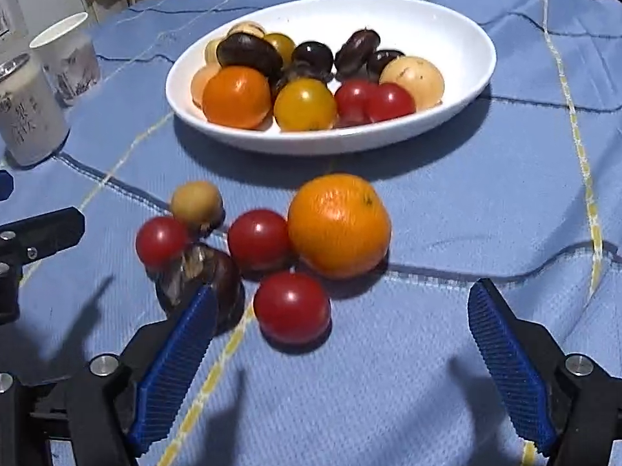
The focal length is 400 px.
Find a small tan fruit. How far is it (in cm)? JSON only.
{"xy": [197, 201], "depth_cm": 19.9}
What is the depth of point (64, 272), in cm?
19.4
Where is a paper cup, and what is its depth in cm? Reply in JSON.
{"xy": [68, 59], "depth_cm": 31.9}
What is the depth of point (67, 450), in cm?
11.6
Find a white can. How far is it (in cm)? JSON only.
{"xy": [26, 110], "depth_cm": 25.2}
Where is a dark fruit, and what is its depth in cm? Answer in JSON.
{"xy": [188, 272], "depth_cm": 16.4}
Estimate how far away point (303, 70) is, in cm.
26.7
